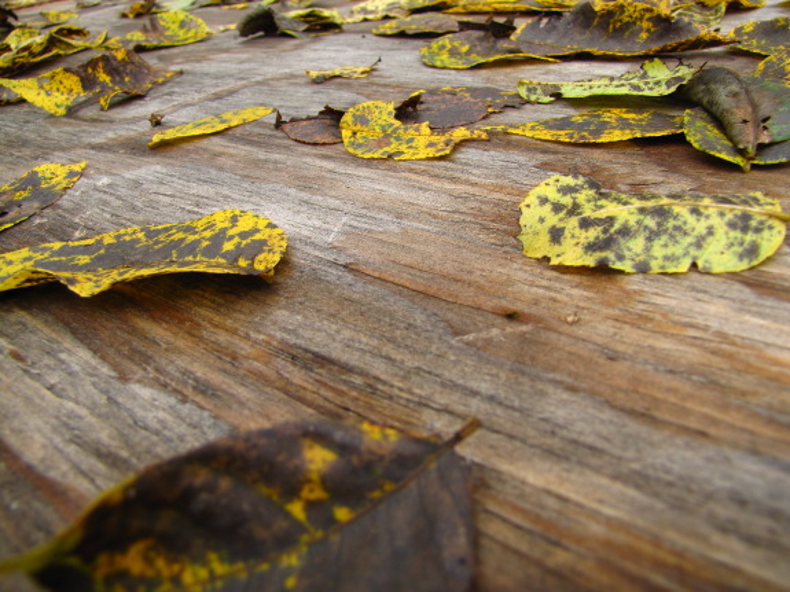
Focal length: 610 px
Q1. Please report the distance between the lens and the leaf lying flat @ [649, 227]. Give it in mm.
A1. 123 mm

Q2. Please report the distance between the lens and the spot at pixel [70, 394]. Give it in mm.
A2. 107 mm

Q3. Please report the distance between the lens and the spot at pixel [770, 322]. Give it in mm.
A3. 105 mm

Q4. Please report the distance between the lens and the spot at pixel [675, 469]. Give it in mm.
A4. 87 mm

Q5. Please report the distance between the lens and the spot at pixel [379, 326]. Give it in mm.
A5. 115 mm

